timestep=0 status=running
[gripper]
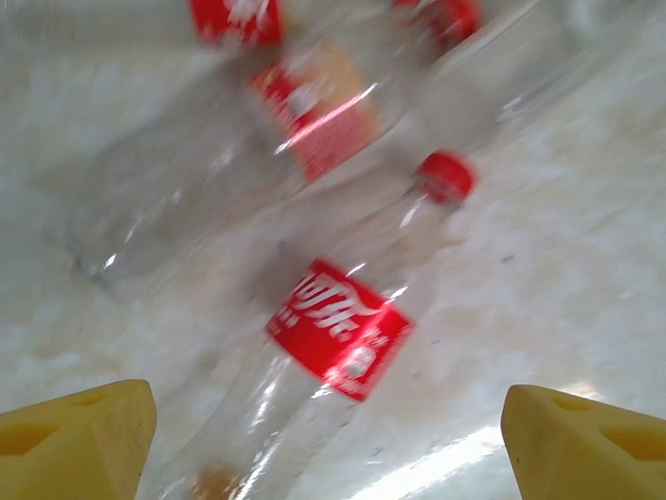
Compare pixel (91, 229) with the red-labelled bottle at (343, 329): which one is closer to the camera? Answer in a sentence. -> The red-labelled bottle at (343, 329) sits closer.
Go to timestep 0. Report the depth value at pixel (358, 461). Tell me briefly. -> Around 0.236 m.
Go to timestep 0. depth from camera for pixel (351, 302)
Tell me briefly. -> Approximately 0.187 m.
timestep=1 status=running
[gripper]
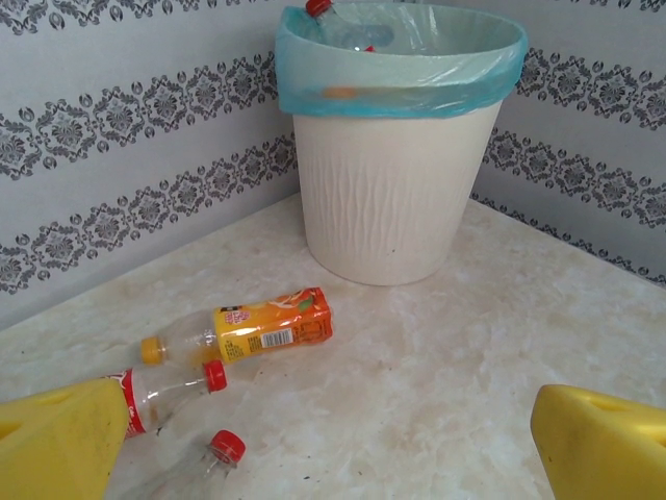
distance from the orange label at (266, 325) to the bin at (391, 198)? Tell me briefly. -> ~0.195 m
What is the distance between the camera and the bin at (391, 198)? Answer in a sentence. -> That's 0.457 m.
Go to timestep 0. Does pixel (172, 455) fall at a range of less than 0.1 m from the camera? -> no
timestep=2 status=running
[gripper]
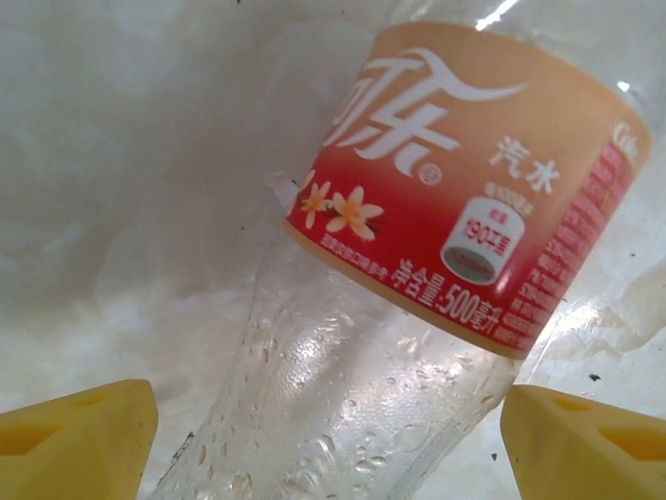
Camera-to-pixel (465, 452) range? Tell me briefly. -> 0.146 m or so.
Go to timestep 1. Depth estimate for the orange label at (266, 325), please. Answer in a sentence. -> The orange label at (266, 325) sits about 0.434 m away.
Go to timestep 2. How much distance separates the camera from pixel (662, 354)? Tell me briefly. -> Approximately 0.146 m.
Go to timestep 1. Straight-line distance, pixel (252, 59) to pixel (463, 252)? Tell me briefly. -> About 0.415 m apart.
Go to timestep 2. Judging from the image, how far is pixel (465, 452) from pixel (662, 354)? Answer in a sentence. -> It comes to 0.079 m.
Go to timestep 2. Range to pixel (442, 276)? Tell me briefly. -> Roughly 0.073 m from the viewpoint.
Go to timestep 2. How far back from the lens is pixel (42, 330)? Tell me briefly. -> 0.124 m.
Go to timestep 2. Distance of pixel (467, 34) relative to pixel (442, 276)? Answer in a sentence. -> The distance is about 0.043 m.
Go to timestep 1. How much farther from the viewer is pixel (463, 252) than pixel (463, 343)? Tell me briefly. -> 0.129 m.
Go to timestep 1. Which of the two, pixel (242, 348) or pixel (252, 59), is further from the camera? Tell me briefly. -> Pixel (252, 59), I'd say.
